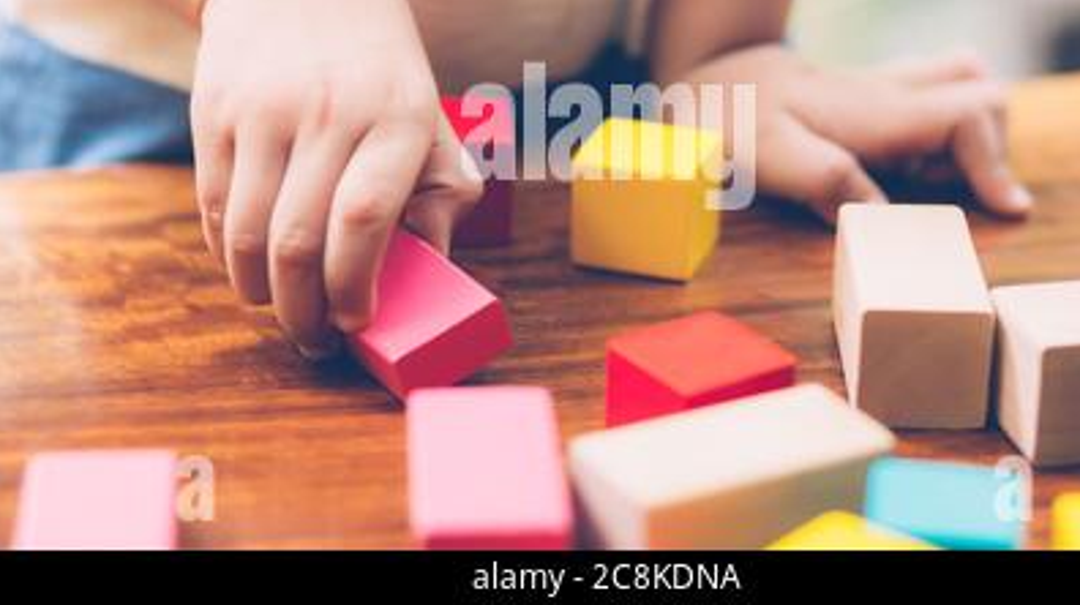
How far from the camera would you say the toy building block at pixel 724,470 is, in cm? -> 51.5 cm
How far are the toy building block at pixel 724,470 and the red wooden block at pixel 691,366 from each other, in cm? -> 4.7 cm
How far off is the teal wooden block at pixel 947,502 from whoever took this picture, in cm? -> 52.1 cm
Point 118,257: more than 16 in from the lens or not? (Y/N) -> Y
